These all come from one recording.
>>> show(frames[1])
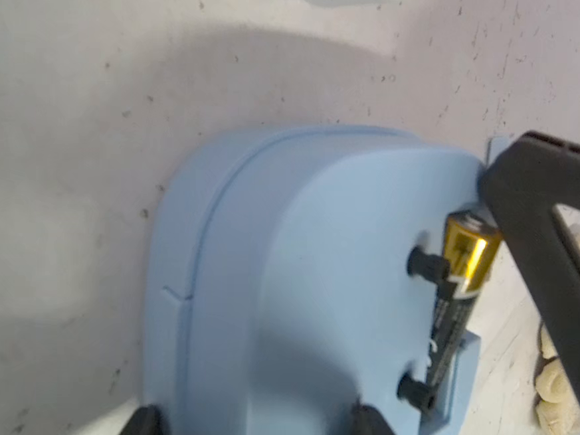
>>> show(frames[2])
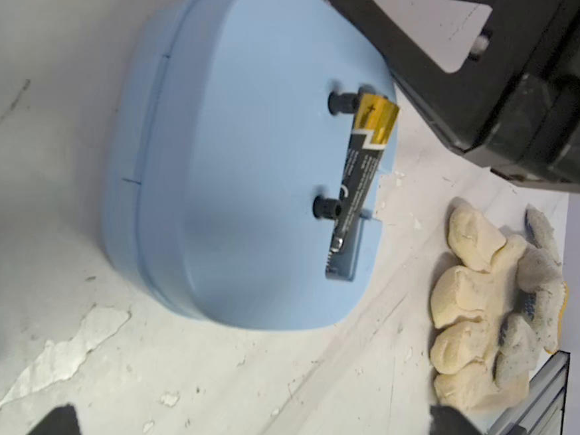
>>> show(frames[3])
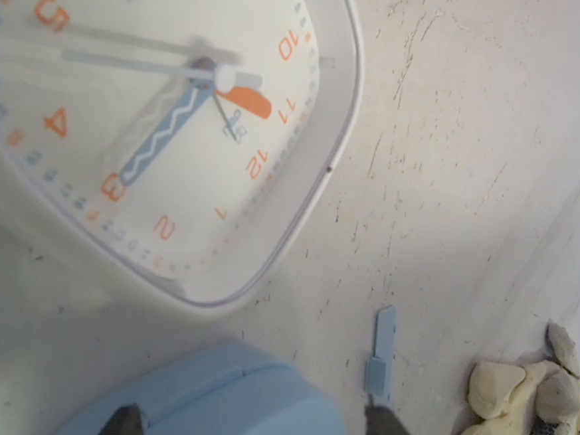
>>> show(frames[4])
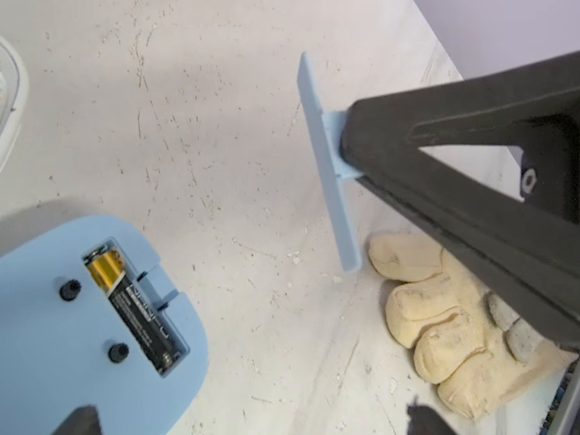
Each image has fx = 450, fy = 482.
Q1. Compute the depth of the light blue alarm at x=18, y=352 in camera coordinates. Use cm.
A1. 15.5 centimeters

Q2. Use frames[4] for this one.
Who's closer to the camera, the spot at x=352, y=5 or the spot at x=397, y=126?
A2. the spot at x=397, y=126

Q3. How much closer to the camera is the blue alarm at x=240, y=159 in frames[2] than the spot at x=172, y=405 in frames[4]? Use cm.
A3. 7.3 centimeters

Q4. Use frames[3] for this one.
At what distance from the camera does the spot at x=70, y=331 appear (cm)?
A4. 11.7 centimeters

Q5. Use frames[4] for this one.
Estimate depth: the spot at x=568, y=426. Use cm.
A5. 41.9 centimeters

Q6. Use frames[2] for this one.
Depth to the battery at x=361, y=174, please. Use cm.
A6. 14.2 centimeters

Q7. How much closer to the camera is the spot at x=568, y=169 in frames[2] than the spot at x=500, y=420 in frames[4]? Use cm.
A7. 25.7 centimeters

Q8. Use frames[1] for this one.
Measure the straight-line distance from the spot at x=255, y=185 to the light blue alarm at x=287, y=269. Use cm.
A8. 1.5 centimeters

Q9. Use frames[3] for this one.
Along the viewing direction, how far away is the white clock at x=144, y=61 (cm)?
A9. 8.3 centimeters

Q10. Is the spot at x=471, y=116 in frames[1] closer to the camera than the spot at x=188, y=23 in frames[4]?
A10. yep

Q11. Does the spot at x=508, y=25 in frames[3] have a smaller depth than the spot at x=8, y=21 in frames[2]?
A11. nope

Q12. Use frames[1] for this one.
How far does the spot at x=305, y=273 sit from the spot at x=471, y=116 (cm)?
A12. 13.9 centimeters

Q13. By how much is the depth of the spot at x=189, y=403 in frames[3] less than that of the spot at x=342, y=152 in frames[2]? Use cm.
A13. 2.0 centimeters

